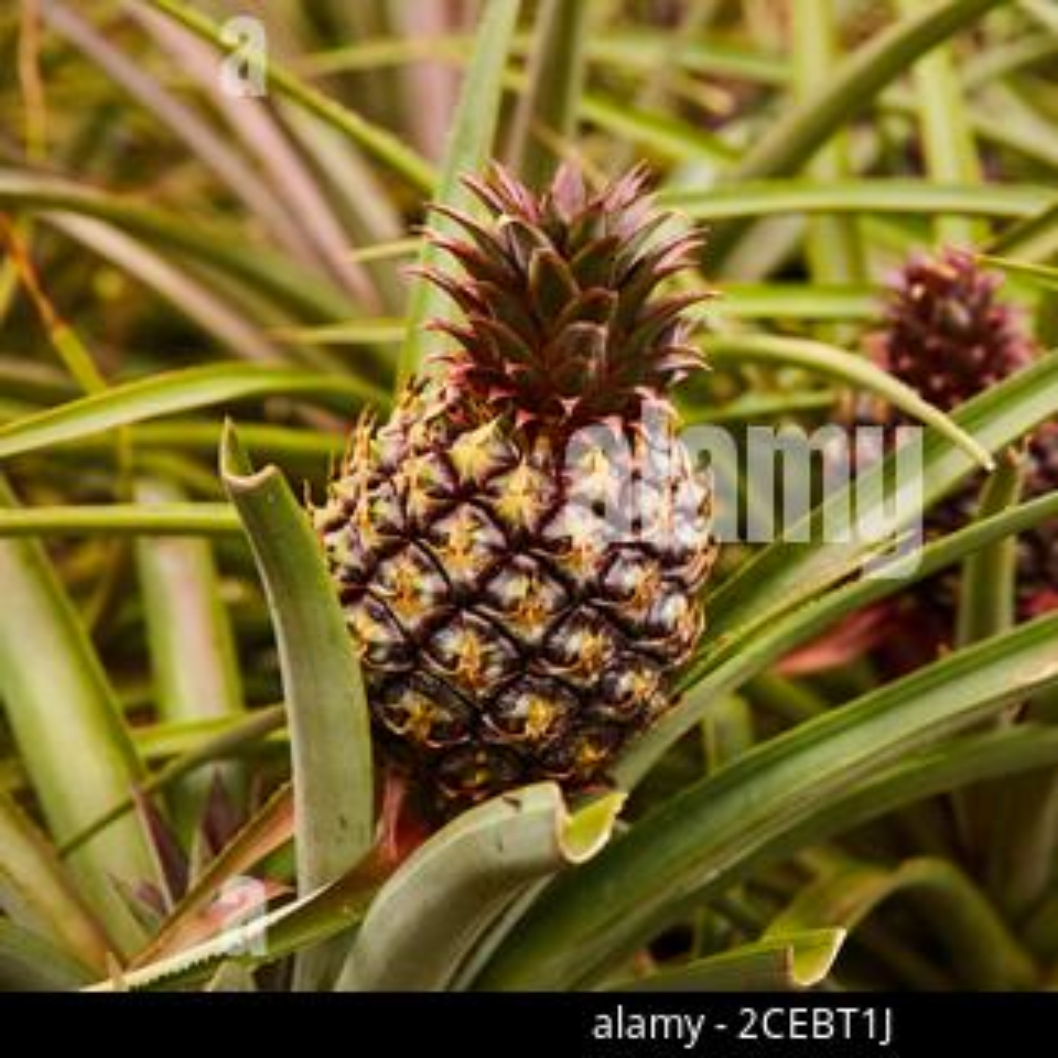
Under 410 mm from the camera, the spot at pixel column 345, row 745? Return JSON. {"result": false}
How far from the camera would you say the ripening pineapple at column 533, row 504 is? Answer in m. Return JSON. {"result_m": 1.003}
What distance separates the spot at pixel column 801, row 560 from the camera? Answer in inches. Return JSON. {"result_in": 44.1}
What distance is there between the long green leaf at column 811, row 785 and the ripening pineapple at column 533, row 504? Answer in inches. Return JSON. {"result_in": 6.3}
